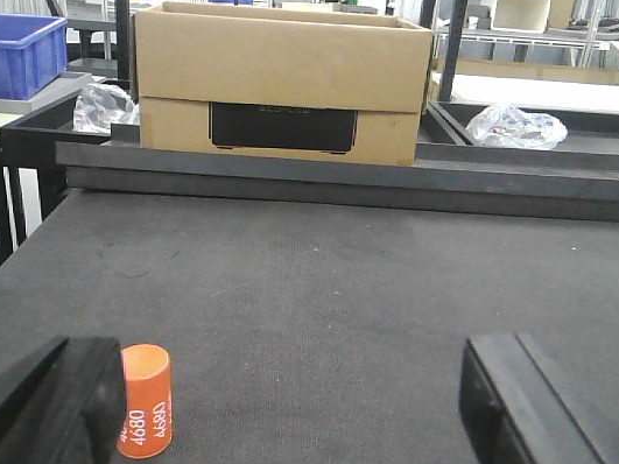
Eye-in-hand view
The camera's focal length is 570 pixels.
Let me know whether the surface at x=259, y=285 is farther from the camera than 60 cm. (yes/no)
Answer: yes
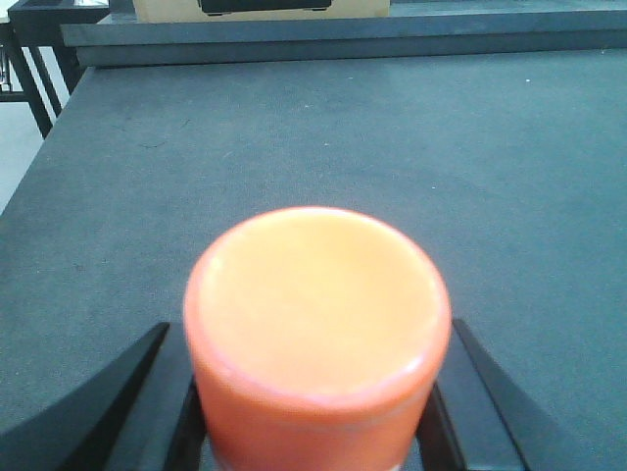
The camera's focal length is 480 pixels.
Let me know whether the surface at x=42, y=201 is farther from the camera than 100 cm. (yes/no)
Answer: no
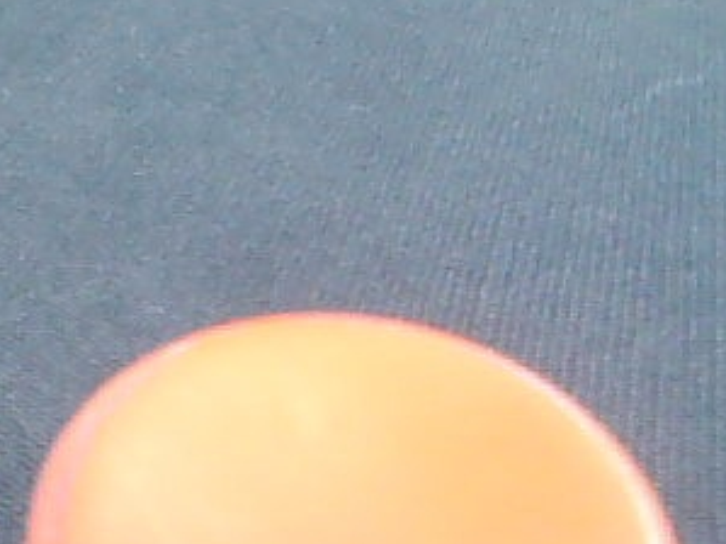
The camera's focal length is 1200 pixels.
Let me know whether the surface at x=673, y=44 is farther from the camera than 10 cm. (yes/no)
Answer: yes
